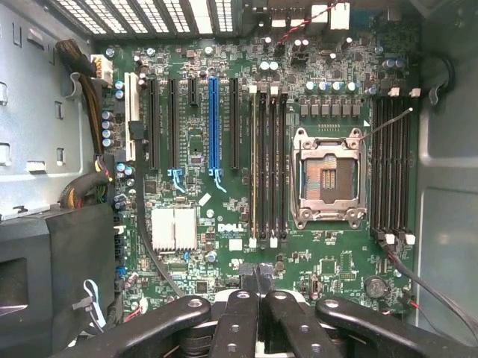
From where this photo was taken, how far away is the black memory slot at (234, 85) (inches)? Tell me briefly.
11.5 inches from the camera.
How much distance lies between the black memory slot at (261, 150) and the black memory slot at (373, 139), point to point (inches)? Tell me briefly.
About 4.5 inches, straight-line.
